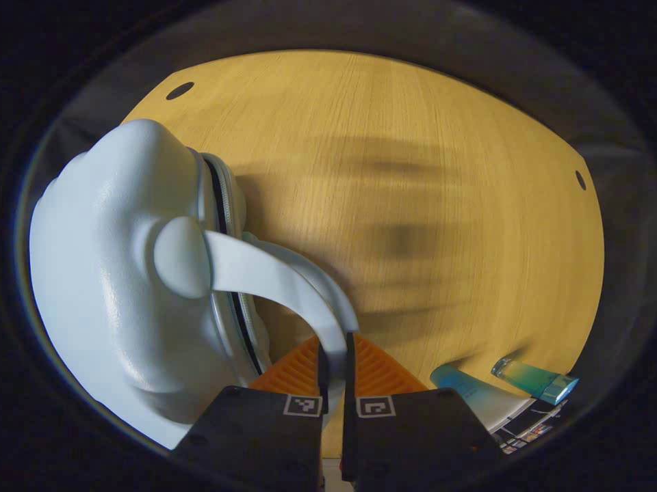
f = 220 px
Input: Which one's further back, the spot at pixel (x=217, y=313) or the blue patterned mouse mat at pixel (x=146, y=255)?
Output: The camera can't see the blue patterned mouse mat from here.
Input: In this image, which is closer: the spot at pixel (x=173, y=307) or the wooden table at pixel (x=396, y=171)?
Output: The spot at pixel (x=173, y=307).
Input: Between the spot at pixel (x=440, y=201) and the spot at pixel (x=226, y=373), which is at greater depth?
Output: The spot at pixel (x=440, y=201).
